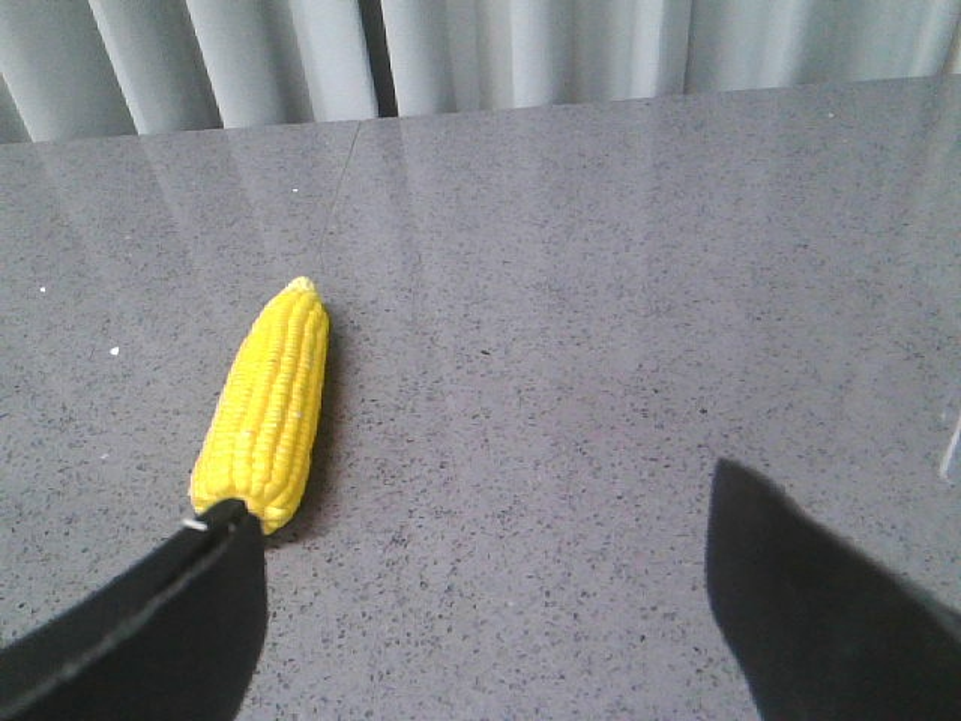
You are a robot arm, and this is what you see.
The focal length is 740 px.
[request] Is the corn to the gripper's left or to its right?
[reply] left
[request] Find the depth of the corn. Report lengths in inches.
[reply] 12.7 inches
